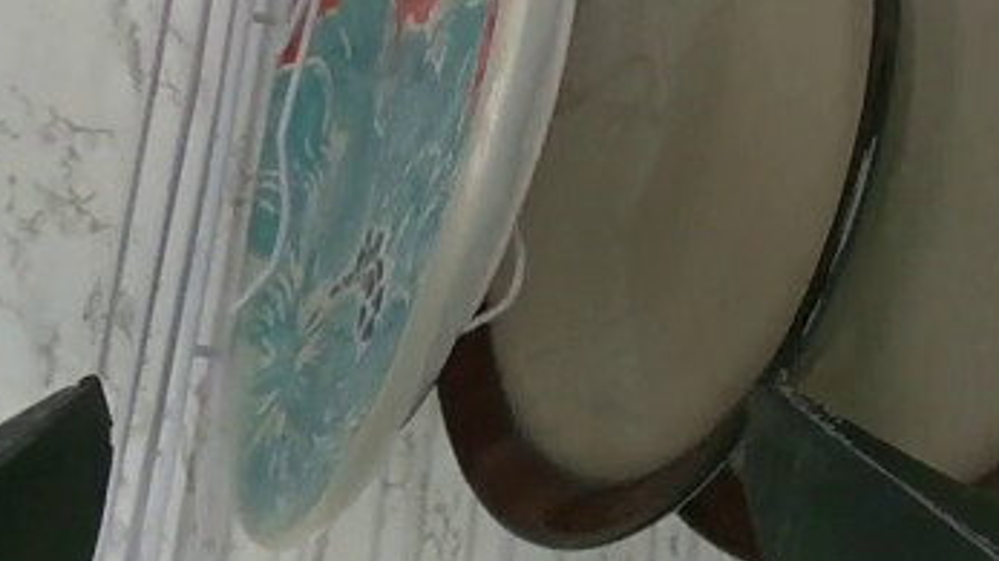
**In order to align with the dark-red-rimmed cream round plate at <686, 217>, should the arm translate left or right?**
right

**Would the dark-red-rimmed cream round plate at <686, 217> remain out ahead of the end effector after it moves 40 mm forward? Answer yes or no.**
yes

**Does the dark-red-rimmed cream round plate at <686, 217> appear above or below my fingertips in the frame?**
above

